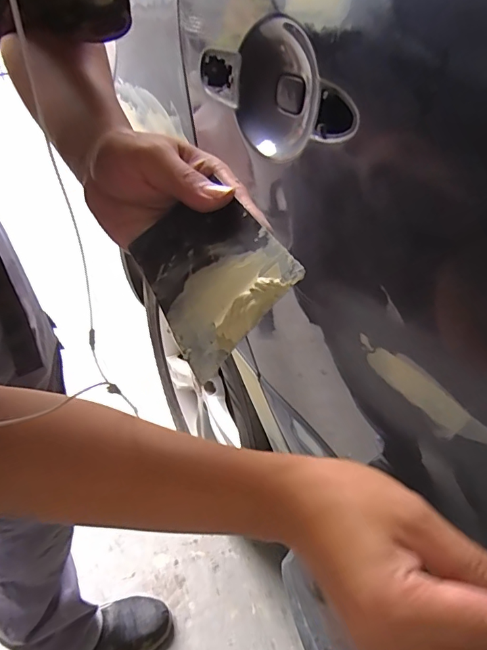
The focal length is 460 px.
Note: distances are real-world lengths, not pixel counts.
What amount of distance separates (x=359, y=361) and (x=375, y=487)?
112 millimetres

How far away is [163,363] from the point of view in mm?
1184

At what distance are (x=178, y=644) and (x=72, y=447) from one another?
2.644 feet

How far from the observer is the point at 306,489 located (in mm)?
241

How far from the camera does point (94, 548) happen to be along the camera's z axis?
103.1 cm

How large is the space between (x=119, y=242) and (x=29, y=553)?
2.014ft

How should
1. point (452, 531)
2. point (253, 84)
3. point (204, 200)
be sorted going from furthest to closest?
point (253, 84)
point (204, 200)
point (452, 531)

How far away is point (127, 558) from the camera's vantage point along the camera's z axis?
1.019 meters

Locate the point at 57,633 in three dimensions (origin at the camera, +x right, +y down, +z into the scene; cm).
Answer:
(-32.4, 53.5, 79.5)

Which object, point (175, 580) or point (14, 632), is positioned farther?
point (175, 580)

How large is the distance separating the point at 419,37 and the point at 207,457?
250 mm

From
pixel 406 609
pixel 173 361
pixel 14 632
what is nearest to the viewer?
pixel 406 609

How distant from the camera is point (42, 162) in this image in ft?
3.402

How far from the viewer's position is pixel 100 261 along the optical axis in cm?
117.5

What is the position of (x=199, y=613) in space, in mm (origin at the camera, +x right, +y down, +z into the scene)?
(-88, 579, 922)

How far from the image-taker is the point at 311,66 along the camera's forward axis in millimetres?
304

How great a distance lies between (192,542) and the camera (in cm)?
104.0

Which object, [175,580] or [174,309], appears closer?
[174,309]

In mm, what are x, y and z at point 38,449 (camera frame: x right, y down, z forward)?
(-125, 76, 279)

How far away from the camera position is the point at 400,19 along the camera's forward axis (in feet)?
0.771

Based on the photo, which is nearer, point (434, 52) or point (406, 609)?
point (406, 609)

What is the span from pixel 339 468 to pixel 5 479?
20.2 cm

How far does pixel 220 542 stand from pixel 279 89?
947mm
